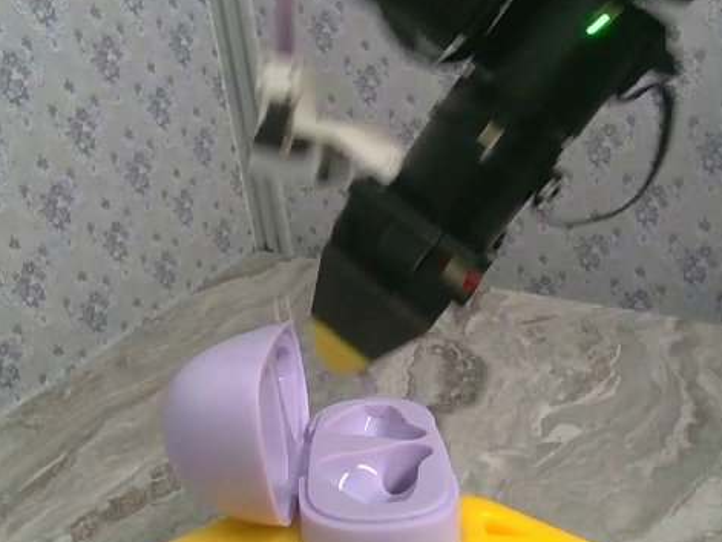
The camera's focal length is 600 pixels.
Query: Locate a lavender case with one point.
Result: (x=373, y=530)
